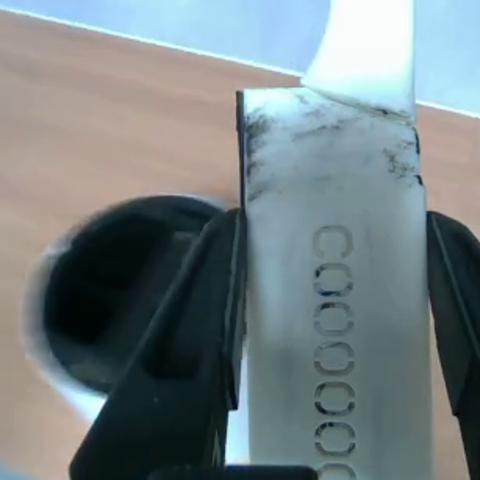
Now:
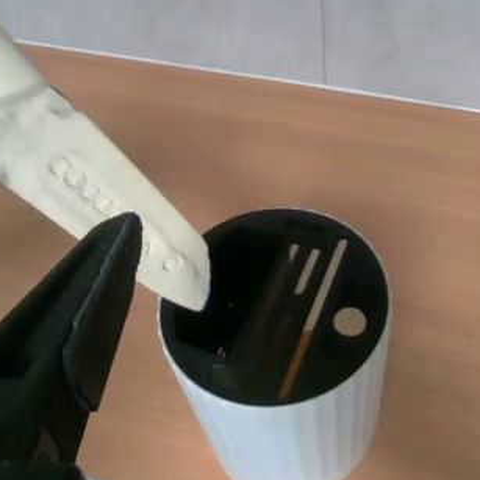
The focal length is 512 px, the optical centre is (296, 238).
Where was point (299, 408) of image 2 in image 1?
hidden
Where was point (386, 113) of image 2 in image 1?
hidden
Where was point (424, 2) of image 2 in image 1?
out of view
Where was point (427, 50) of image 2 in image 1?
hidden
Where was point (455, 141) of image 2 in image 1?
hidden
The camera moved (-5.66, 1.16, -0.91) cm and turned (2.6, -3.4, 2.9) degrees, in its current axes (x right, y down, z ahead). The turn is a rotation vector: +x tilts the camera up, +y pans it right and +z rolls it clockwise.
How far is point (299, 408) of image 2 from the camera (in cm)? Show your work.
Same point in image 1: hidden, so can't triangulate
Estimated depth ≈ 30.0 cm
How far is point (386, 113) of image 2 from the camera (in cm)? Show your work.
Same point in image 1: hidden, so can't triangulate
Estimated depth ≈ 74.0 cm
